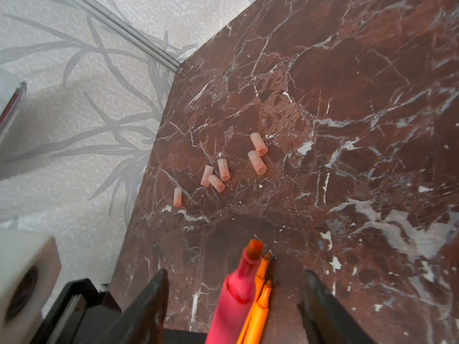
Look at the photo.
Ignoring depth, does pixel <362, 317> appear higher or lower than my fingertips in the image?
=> lower
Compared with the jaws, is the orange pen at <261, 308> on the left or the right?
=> right
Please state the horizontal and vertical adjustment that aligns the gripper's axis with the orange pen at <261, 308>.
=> right 3.4 cm, down 14.7 cm
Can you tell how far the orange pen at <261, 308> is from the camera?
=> 22.4 cm
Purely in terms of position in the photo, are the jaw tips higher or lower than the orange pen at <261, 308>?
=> higher
